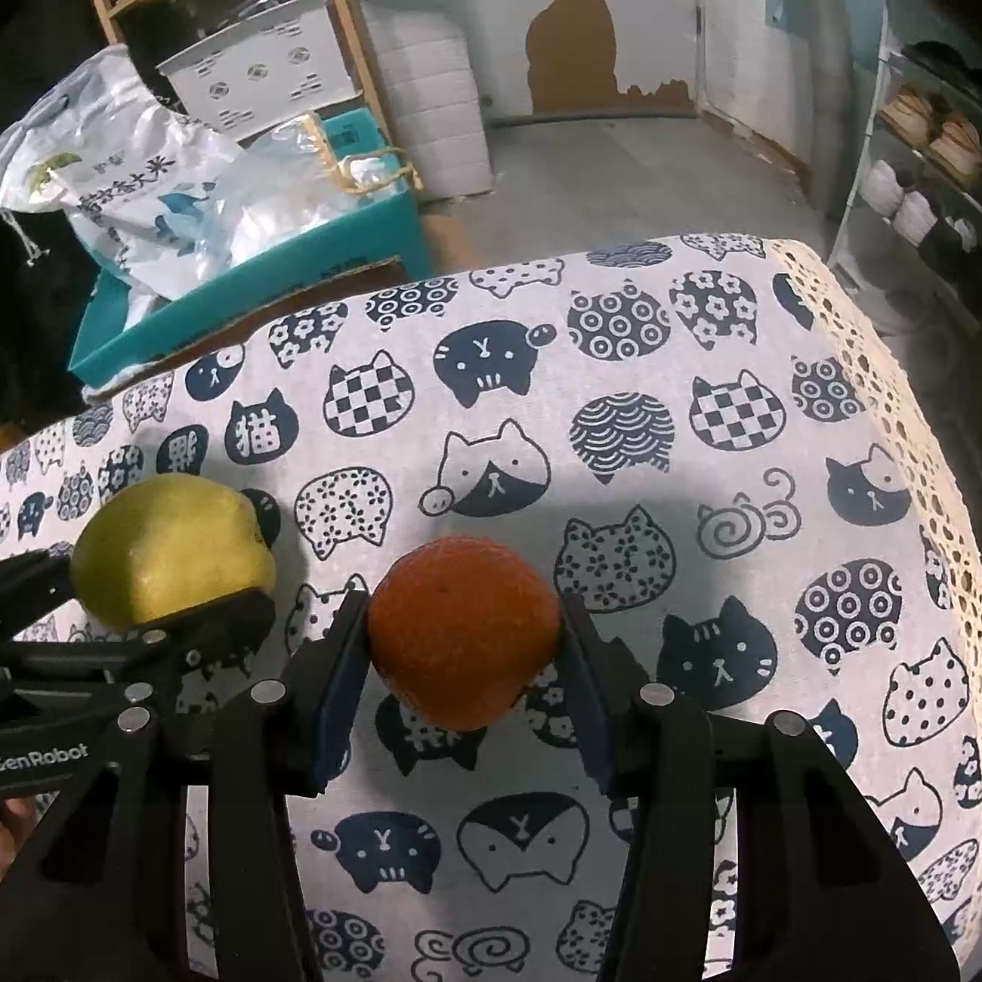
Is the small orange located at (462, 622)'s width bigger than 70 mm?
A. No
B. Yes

A. No

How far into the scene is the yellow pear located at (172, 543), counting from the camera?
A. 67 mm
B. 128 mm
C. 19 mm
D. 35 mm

B. 128 mm

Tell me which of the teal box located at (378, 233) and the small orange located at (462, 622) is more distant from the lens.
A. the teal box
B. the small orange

A. the teal box

